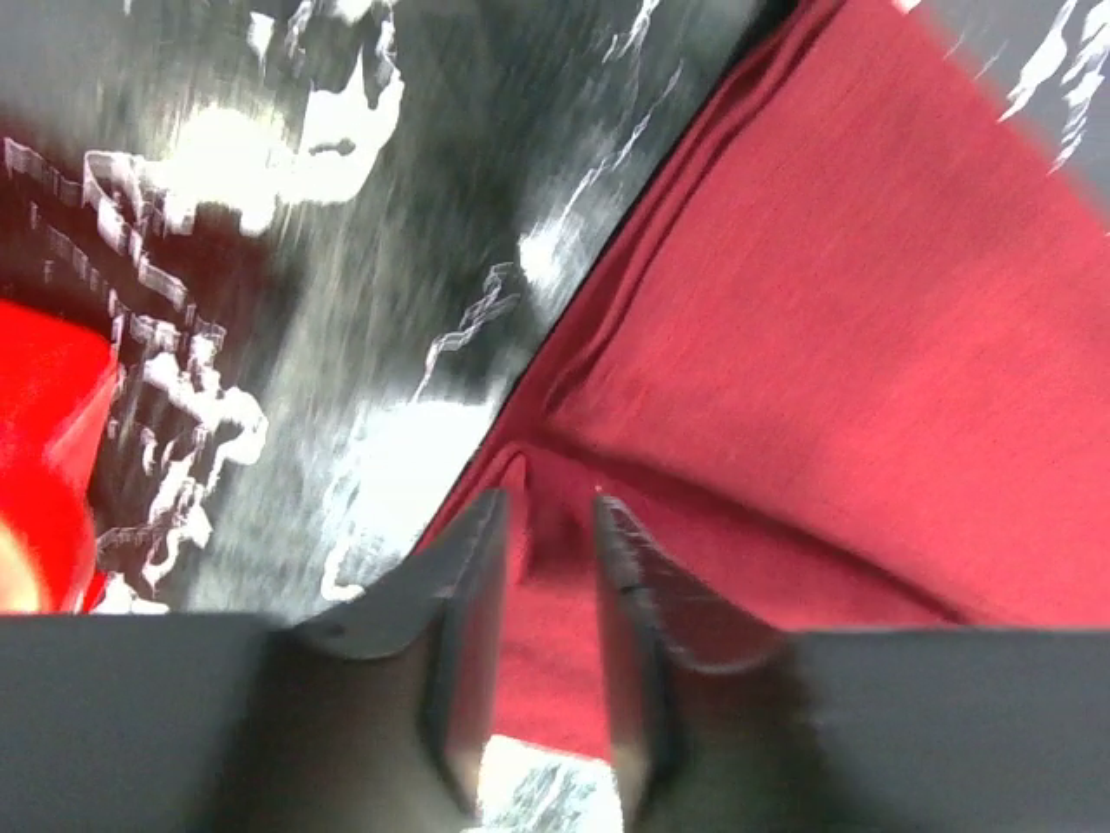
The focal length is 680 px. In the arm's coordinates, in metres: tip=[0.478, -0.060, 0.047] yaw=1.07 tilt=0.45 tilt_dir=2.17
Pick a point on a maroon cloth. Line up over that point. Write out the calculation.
Maroon cloth: at (829, 360)
Spot straight below the gripper: (524, 443)
Gap right in the image ~ 0.084 m
Gap up in the image ~ 0.019 m
Image right, in the arm's axes = (cos(yaw), sin(yaw)) = (cos(1.07), sin(1.07)) = (0.480, 0.877)
Image up, in the arm's axes = (-sin(yaw), cos(yaw)) = (-0.877, 0.480)
Move = gap right * image right + gap up * image up = 0.084 * (0.480, 0.877) + 0.019 * (-0.877, 0.480) = (0.024, 0.083) m
Goal = tip + move = (0.478, -0.060) + (0.024, 0.083) = (0.502, 0.023) m
Length of the move = sqrt(0.024**2 + 0.083**2) = 0.086 m
Already lined up (within 0.02 m)? 0.086 >= 0.02, so no
